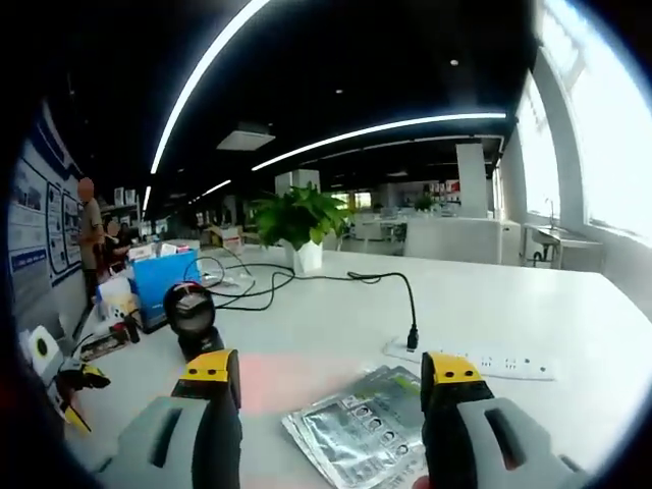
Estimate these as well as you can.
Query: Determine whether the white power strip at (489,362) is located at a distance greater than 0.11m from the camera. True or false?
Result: True.
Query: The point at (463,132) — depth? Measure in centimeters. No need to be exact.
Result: 357cm.
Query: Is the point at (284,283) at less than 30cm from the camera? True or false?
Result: False.
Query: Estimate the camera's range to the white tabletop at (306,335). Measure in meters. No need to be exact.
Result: 0.37m.
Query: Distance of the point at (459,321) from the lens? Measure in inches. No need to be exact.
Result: 14in.
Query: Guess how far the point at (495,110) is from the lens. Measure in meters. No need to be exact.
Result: 2.22m.
